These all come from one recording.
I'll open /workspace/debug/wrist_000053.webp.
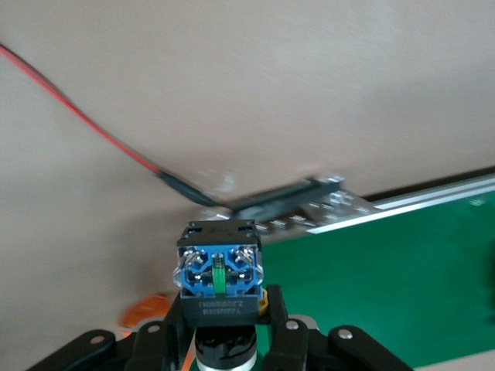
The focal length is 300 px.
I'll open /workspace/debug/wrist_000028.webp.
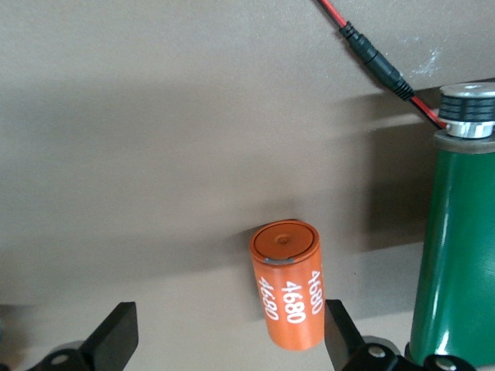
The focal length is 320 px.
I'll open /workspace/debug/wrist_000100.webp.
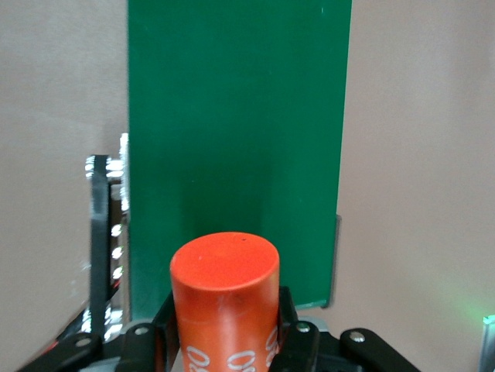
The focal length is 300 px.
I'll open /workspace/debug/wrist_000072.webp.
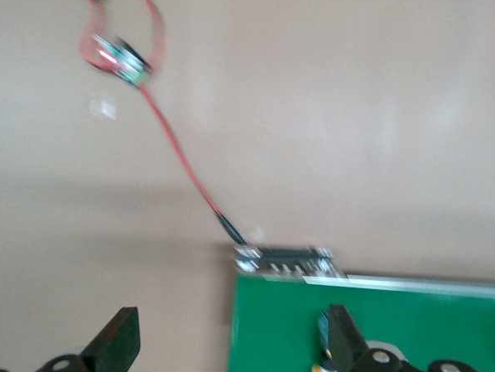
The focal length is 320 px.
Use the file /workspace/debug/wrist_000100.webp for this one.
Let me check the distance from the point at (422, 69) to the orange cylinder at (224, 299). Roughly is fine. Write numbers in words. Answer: thirty-five centimetres
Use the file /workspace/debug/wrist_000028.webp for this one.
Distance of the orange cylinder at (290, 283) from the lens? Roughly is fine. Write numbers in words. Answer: nineteen centimetres
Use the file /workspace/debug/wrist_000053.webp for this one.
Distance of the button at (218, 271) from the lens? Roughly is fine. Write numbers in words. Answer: twelve centimetres
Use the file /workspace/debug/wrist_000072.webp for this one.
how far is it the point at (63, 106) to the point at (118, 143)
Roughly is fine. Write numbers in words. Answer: eight centimetres
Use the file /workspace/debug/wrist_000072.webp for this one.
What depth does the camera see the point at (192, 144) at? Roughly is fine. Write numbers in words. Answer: forty-two centimetres
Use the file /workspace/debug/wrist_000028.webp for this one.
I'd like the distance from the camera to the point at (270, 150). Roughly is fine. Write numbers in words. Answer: twenty centimetres
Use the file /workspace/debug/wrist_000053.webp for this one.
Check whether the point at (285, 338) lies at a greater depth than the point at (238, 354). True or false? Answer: false
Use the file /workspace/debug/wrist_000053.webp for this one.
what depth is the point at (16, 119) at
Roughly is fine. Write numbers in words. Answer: twenty-five centimetres
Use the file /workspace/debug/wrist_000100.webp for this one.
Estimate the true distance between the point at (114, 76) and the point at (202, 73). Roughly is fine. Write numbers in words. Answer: nine centimetres
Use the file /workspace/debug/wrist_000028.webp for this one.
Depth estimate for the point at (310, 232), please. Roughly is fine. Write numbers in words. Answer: twenty-one centimetres
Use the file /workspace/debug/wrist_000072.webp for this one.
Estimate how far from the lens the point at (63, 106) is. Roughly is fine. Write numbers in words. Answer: forty-one centimetres
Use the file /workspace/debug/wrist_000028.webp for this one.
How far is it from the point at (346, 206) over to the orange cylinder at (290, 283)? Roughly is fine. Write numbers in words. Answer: seven centimetres
